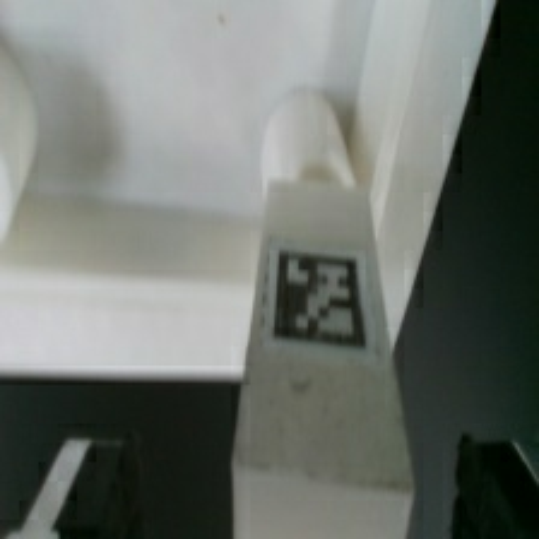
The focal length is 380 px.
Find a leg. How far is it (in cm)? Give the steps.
Pixel: (314, 338)
Edges: (246, 360), (393, 360)
Apparent size = 393 - 246 = 147 px
Physical size ~ 3.1 cm
Depth = focal length * physical size / apparent size = 380 * 3.1 / 147 = 8.0 cm
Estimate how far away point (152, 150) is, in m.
0.148
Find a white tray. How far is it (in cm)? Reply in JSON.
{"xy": [121, 241], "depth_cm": 14.6}
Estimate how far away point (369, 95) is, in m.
0.140
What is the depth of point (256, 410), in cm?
7.3
